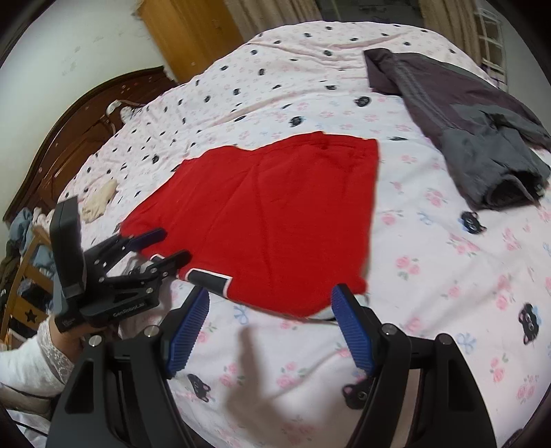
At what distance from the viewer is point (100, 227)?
1.350 feet

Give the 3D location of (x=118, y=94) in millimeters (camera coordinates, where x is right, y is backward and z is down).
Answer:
(-1167, -1058, -1050)

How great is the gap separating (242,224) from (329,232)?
0.279 ft

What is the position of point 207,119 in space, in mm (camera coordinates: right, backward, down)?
(-214, -628, -381)

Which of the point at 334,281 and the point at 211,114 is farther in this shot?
the point at 211,114

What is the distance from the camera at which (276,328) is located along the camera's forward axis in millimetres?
146

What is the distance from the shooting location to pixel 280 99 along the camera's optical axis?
446 millimetres

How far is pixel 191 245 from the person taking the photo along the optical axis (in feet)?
0.71

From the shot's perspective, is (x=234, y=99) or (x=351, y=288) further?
(x=234, y=99)

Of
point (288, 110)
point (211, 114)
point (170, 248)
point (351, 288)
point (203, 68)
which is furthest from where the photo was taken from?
point (203, 68)

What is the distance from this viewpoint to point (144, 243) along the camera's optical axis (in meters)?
0.24

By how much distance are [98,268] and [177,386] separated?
145 mm

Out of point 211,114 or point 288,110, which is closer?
point 288,110

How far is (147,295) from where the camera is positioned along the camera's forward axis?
0.515 feet

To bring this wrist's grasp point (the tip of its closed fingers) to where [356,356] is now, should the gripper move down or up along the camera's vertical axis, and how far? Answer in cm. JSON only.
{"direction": "down", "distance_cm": 1.8}

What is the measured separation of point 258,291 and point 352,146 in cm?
19.9

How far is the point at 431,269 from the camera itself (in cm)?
12.3

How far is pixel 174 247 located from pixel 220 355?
0.451 feet

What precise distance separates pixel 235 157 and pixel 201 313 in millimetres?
260

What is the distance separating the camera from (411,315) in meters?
0.11

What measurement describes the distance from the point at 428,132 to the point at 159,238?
388 mm

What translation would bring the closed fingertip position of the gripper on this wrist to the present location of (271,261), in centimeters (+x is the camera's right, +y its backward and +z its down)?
(0.0, -4.3, -1.2)

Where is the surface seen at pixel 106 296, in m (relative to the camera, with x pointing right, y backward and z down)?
(-0.147, -0.142, 0.059)

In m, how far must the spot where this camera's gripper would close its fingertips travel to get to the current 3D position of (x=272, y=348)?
0.05

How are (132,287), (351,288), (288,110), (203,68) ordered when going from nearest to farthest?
(351,288) → (132,287) → (288,110) → (203,68)

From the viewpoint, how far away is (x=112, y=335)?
0.18m

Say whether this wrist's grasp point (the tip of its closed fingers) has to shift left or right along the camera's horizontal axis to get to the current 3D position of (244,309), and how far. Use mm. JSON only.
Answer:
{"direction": "left", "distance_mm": 22}
